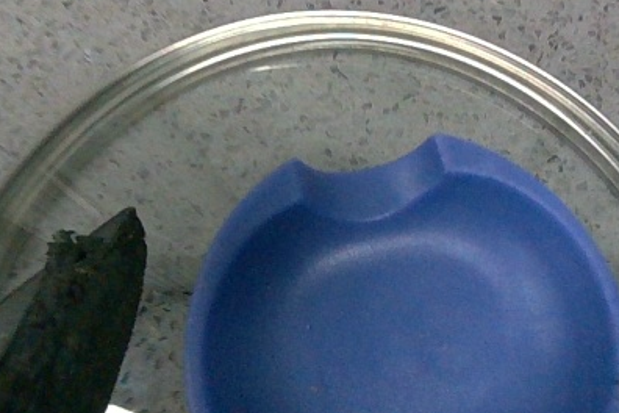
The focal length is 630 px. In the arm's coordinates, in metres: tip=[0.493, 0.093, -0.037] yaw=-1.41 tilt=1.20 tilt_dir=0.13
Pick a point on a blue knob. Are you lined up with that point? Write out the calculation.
Blue knob: pixel (410, 337)
Where the gripper would land, going straight down: (409, 233)
Error right in the image ~ -0.002 m
Error up in the image ~ -0.018 m
Image right, in the arm's axes = (cos(yaw), sin(yaw)) = (cos(-1.41), sin(-1.41)) = (0.160, -0.987)
Image up, in the arm's axes = (-sin(yaw), cos(yaw)) = (0.987, 0.160)
Move = error right * image right + error up * image up = -0.002 * (0.160, -0.987) + (-0.018) * (0.987, 0.160) = (-0.018, -0.001) m
Goal = tip + move = (0.493, 0.093) + (-0.018, -0.001) = (0.475, 0.092) m
Distance to move = sqrt((-0.018)**2 + (-0.001)**2) = 0.018 m
Lined up (within 0.02 m)? 0.018 < 0.02, so yes
